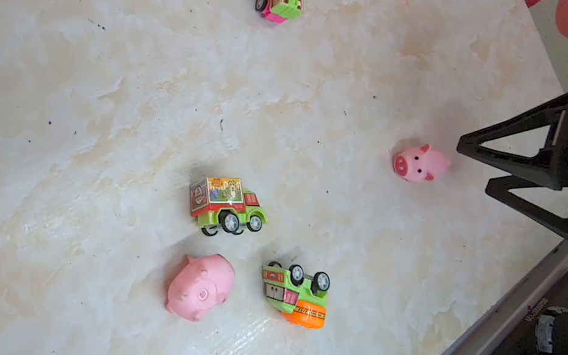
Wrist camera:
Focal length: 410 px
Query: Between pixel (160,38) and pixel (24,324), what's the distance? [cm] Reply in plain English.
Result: The distance of pixel (160,38) from pixel (24,324) is about 21.3 cm.
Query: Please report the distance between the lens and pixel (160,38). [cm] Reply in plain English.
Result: From where the picture was taken, pixel (160,38) is about 30.5 cm away.
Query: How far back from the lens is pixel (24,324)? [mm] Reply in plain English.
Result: The range from the camera to pixel (24,324) is 222 mm.
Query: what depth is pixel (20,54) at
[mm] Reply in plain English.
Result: From where the picture was taken, pixel (20,54) is about 236 mm away.
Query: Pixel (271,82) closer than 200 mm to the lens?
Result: No
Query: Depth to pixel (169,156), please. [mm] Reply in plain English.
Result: Along the camera's viewing axis, pixel (169,156) is 297 mm out.
